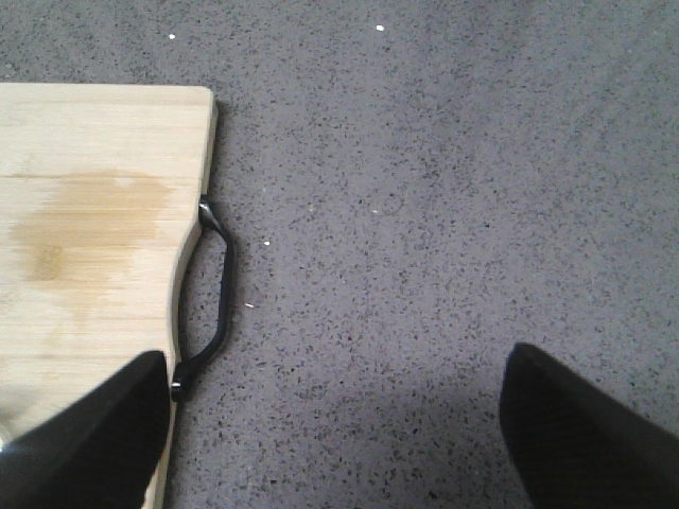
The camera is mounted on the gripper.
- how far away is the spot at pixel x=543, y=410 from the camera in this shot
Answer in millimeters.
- Depth: 99 mm.
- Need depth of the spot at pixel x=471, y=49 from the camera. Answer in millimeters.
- 387 mm or so.
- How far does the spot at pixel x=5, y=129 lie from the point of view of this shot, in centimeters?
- It's roughly 31.1 cm from the lens.
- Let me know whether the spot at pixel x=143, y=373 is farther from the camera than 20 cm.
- No.
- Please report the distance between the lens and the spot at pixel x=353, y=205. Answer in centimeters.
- The spot at pixel x=353, y=205 sits about 31.4 cm away.
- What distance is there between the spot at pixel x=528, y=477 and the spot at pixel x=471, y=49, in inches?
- 13.6 in or so.
